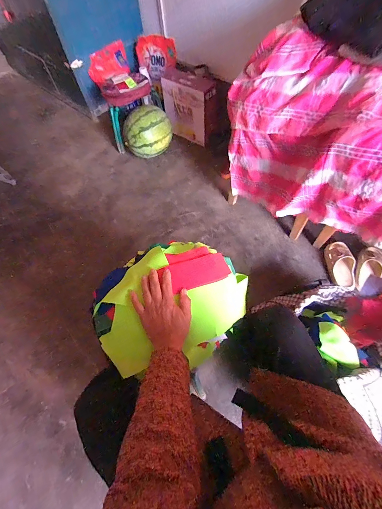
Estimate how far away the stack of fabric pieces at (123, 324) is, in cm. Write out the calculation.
Opposite edges: (92, 310), (246, 310)
True span: about 33.7 cm
Span in the image = 246 - 92 = 154 px
Focal length: about 250 px
Depth = focal length * true span / span in the image = 250 * 33.7 / 154 = 54.7 cm
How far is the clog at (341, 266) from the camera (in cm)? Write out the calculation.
Opposite edges: (335, 242), (349, 289)
True span: about 20.1 cm
Span in the image = sqrt((349 - 335)^2 + (289 - 242)^2) = 49 px
Depth = focal length * true span / span in the image = 250 * 20.1 / 49 = 102.6 cm
